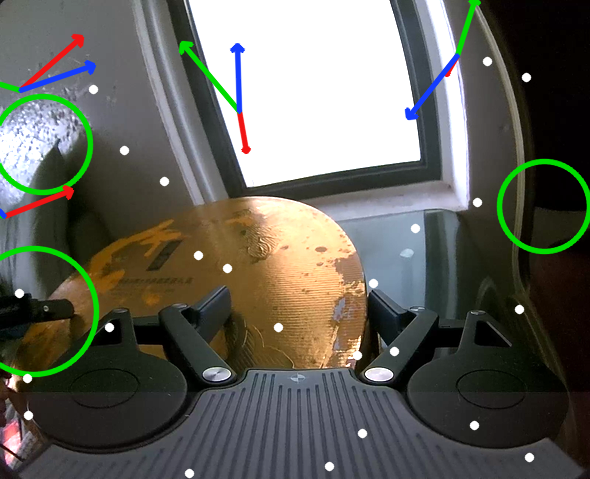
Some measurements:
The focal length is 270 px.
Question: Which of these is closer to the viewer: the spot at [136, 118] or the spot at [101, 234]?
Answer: The spot at [136, 118]

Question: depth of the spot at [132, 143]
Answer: 47.5 centimetres

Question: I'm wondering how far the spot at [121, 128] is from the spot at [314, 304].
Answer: 57.1 centimetres

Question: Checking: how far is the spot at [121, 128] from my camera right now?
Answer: 45.8 centimetres

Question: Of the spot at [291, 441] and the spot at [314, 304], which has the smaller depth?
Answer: The spot at [291, 441]

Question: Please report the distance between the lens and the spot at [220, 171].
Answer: 60.0 centimetres

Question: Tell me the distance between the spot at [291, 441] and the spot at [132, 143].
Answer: 60.8 centimetres

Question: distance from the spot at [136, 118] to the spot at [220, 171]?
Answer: 23.0 centimetres

